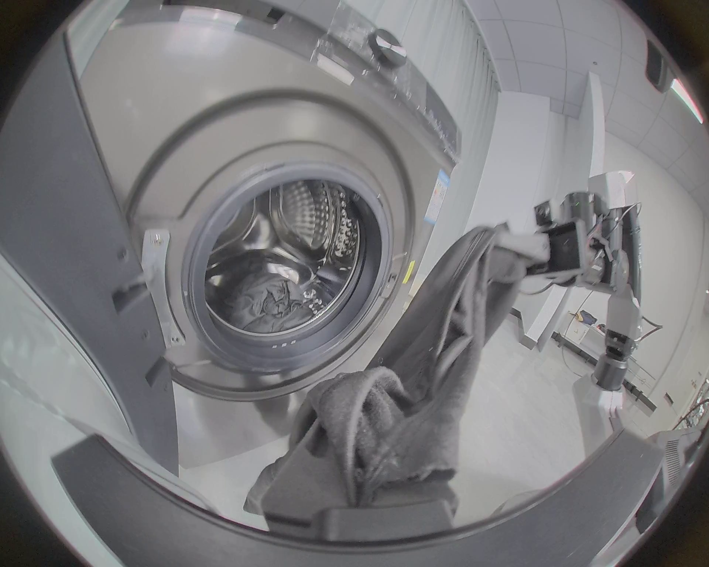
Q1. How far does the spot at pixel column 275, row 431 lie from the point of view of this shot?
A1. roughly 38.4 cm

Q2. Tell me if the spot at pixel column 525, row 267 is nearer to the camera than 8 cm.
A2. nope

Q3. The spot at pixel column 476, row 401 vs the spot at pixel column 246, row 347: how much deeper into the scene is the first?
A3. roughly 44.4 cm

Q4. What's the z-distance of the spot at pixel column 242, row 140 from the camera?
A4. roughly 14.1 cm

Q5. Range to the spot at pixel column 215, row 216?
A5. roughly 15.7 cm

Q6. How much distance separates the camera from the spot at pixel column 451, row 118?
A6. roughly 30.6 cm

